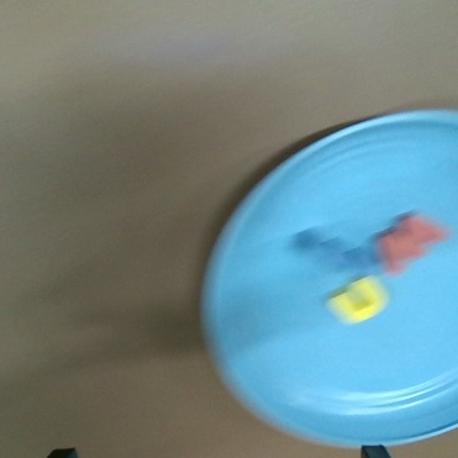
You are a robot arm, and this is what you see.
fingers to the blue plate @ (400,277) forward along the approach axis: 107 mm
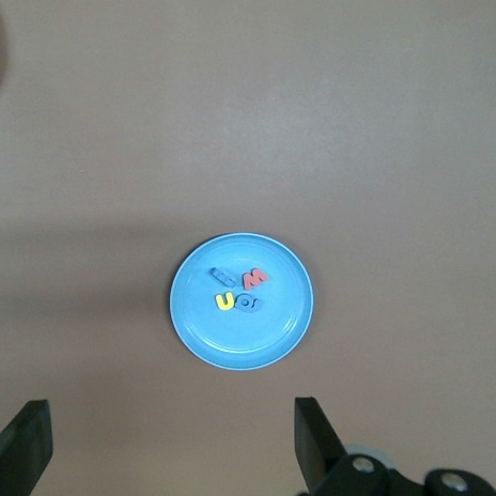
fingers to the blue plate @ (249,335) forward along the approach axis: 424 mm
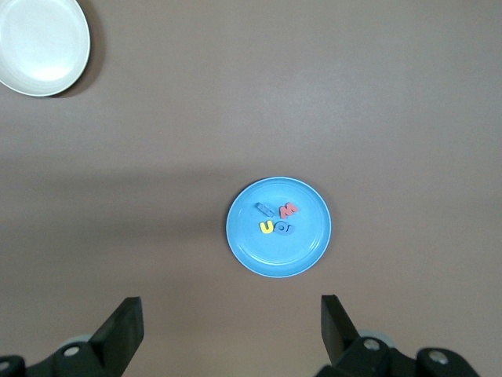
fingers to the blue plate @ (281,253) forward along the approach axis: 424 mm
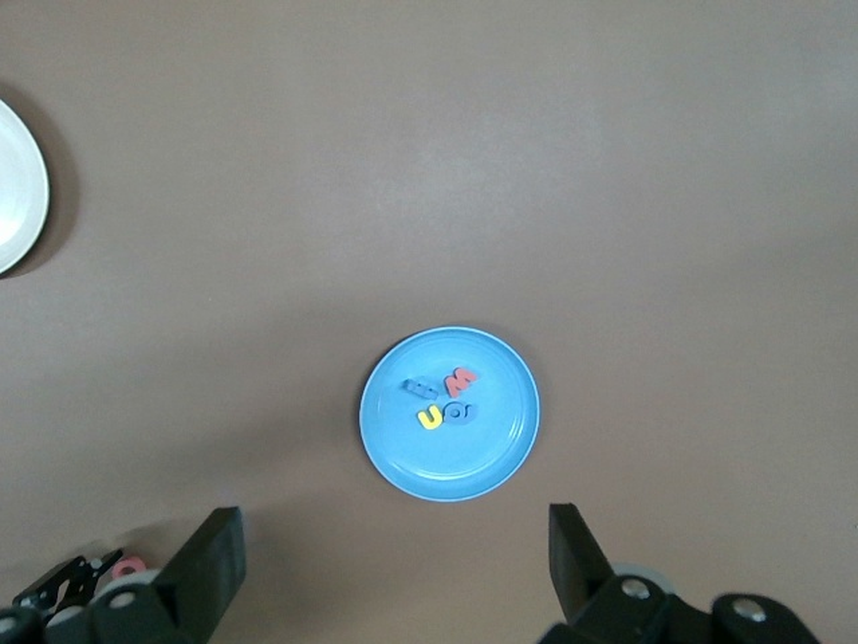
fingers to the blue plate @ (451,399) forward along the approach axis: 411 mm
